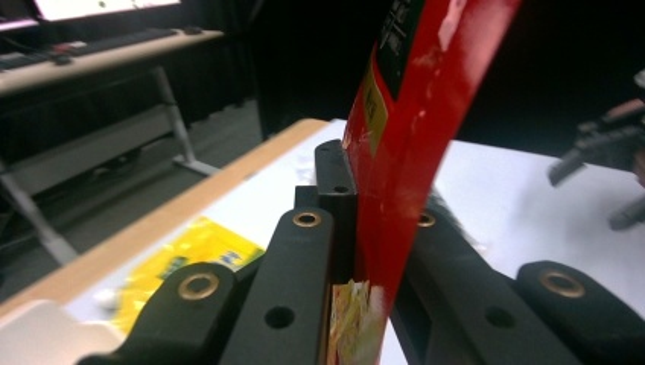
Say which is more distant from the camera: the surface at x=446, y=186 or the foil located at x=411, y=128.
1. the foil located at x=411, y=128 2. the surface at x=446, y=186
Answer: 2
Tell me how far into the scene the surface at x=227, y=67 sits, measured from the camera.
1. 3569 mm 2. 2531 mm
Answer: 2
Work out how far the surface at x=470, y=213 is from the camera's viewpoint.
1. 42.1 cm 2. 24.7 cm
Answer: 1
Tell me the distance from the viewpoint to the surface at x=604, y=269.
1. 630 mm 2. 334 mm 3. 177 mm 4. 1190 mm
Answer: 2
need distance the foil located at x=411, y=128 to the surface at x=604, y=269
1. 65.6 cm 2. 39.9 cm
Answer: 2
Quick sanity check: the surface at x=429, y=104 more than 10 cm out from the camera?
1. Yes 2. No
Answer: 2
